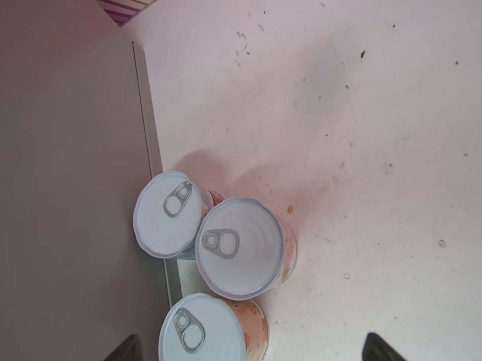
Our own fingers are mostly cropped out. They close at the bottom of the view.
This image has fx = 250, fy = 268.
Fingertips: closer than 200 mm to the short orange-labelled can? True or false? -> True
